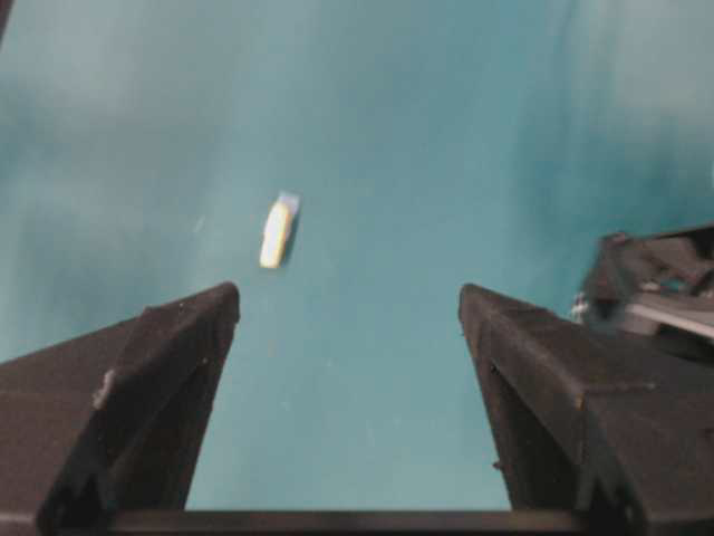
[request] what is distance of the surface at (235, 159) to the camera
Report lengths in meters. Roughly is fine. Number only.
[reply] 0.30
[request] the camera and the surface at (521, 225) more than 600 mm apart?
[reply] No
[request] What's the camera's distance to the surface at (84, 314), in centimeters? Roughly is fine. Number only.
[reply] 30
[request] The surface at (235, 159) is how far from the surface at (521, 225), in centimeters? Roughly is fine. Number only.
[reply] 12
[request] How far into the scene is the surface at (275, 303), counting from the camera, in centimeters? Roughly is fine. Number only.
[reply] 30
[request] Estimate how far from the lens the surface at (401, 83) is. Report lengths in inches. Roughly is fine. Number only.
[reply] 12
